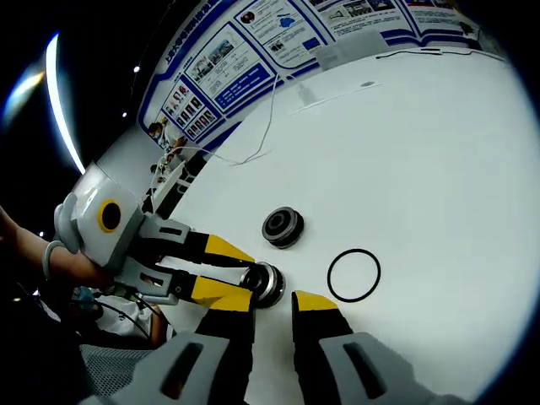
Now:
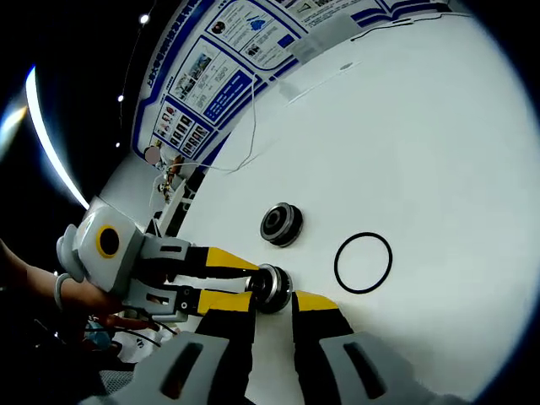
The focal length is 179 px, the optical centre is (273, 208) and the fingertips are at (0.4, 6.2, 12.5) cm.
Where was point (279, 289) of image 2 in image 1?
[274, 288]
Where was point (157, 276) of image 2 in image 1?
[153, 256]
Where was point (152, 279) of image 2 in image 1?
[147, 259]
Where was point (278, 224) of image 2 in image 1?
[280, 226]
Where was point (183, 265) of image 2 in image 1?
[181, 248]
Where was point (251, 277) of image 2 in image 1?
[247, 270]
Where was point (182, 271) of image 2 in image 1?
[179, 254]
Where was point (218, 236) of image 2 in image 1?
[216, 225]
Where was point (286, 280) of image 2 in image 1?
[281, 280]
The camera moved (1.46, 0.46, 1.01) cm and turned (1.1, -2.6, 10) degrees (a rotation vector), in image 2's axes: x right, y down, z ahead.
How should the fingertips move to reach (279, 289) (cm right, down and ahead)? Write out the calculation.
In image 1: (274, 288)
Lens distortion: too large to triangulate
Estimated depth ≈ 13.0 cm
Right of the camera ≈ 0.5 cm
Down from the camera ≈ 6.4 cm
From the fingertips = (right, down, depth) - fingertips = (0.5, 6.4, 13.0) - (0.4, 6.2, 12.5) = (0.1, 0.2, 0.5) cm
Between the fingers? yes
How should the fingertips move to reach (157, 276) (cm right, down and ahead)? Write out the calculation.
In image 1: (153, 256)
Lens distortion: too large to triangulate
Estimated depth ≈ 15.6 cm
Right of the camera ≈ -12.7 cm
Down from the camera ≈ 7.4 cm
From the fingertips = (right, down, depth) - fingertips = (-12.7, 7.4, 15.6) - (0.4, 6.2, 12.5) = (-13.1, 1.2, 3.1) cm
Between the fingers? no
